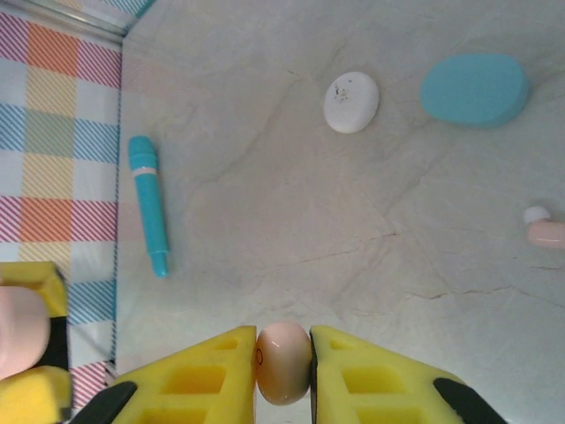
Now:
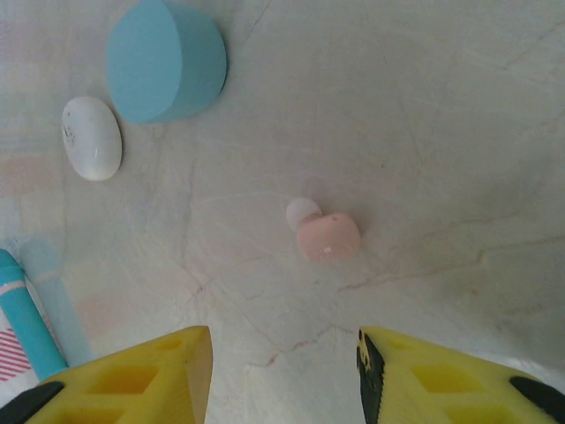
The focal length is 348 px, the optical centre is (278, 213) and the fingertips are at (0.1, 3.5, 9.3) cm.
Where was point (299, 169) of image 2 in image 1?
[542, 189]
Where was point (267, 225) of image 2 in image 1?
[491, 213]
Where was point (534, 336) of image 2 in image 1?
out of view
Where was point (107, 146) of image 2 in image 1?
[368, 114]
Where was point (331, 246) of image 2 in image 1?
[560, 239]
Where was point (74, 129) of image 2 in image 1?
[351, 93]
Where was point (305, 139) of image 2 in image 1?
[558, 174]
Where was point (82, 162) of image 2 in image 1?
[342, 117]
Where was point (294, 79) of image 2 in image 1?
out of view
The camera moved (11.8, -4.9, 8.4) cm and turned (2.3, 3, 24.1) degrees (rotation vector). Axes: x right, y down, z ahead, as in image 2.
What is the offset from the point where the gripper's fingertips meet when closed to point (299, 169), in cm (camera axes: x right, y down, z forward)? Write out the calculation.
Match in image 1: (542, 189)
Lens distortion: small
Without the rotation = (542, 189) rotated by (-2.3, -3, -24.1) degrees = (485, 106)
Shift in x = 485 - 299 = 186 px
Pixels from centre = 485 - 278 = 207 px
Depth = (focal length * move right - pixels from centre * move ahead) / shift = (348 * 11.8 - 207 * 8.4) / 186 = (4106.4 - 1738.8) / 186 = 2367.6 / 186 = 12.7 cm
Right of the camera = (x - centre x) * depth / focal length = (299 - 278) * 12.7 / 348 = 0.8 cm
Down from the camera = (y - centre y) * depth / focal length = (169 - 213) * 12.7 / 348 = -1.6 cm
From the fingertips = (right, down, depth) - fingertips = (0.8, -1.6, 12.7) - (0.1, 3.5, 9.3) = (0.7, -5.1, 3.4) cm
Between the fingers? no
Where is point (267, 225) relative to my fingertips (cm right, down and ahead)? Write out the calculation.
Match in image 1: (491, 213)
Lens distortion: small
Without the rotation = (491, 213) rotated by (-2.3, -3, -24.1) degrees = (451, 146)
Shift in x = 451 - 267 = 184 px
Pixels from centre = 451 - 278 = 173 px
Depth = (focal length * move right - pixels from centre * move ahead) / shift = (348 * 11.8 - 173 * 8.4) / 184 = (4106.4 - 1453.2) / 184 = 2653.2 / 184 = 14.4 cm
Right of the camera = (x - centre x) * depth / focal length = (267 - 278) * 14.4 / 348 = -0.5 cm
Down from the camera = (y - centre y) * depth / focal length = (225 - 213) * 14.4 / 348 = 0.5 cm
From the fingertips = (right, down, depth) - fingertips = (-0.5, 0.5, 14.4) - (0.1, 3.5, 9.3) = (-0.6, -3.0, 5.1) cm
Between the fingers? no
